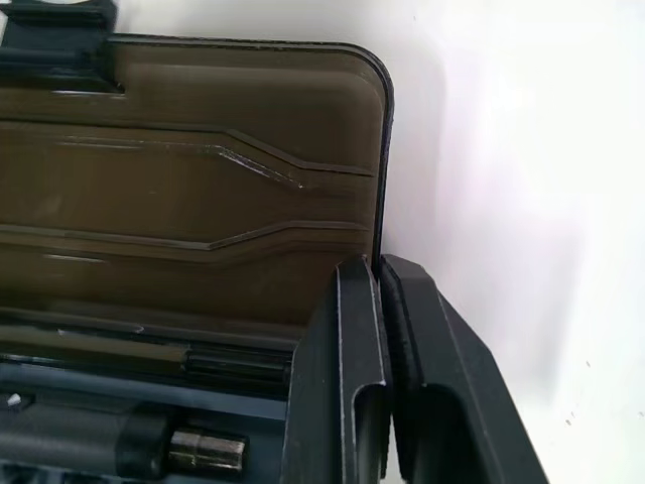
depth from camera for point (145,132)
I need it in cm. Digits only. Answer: 10.9
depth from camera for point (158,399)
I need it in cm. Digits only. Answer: 10.2
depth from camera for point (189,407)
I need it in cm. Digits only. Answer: 10.1
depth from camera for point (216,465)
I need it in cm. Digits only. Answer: 9.8
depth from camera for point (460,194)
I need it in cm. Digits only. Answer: 11.1
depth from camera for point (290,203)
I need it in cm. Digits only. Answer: 10.4
